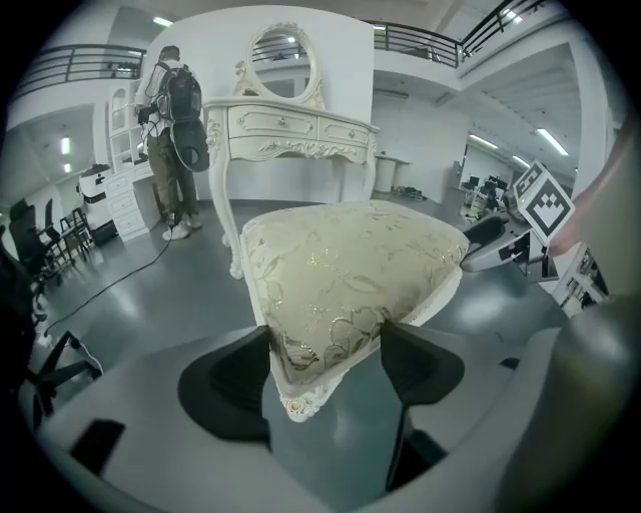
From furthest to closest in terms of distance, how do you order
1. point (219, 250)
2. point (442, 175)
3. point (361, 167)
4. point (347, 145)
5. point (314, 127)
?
point (442, 175) → point (361, 167) → point (219, 250) → point (347, 145) → point (314, 127)

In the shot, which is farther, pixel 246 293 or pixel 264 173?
pixel 264 173

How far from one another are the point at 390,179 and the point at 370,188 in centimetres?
260.0

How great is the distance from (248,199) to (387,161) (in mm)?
2848

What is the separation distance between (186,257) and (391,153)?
13.720ft

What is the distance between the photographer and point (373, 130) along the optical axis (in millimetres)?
783

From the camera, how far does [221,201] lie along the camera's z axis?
51.2 cm

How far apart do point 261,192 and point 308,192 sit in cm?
57.3

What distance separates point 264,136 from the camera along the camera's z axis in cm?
48.8

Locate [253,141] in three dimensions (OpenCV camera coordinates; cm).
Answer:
(-26.4, -43.0, 47.5)

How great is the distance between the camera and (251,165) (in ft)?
4.824

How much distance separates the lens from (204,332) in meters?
0.446

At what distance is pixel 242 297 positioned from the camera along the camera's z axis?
0.604 m

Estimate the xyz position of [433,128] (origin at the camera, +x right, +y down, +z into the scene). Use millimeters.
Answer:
(2666, -3016, 2532)

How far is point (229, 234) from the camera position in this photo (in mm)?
606

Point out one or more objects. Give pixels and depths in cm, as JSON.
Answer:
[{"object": "dressing table", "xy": [290, 129], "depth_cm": 54.2}]

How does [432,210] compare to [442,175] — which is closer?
[432,210]

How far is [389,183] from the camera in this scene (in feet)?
10.094
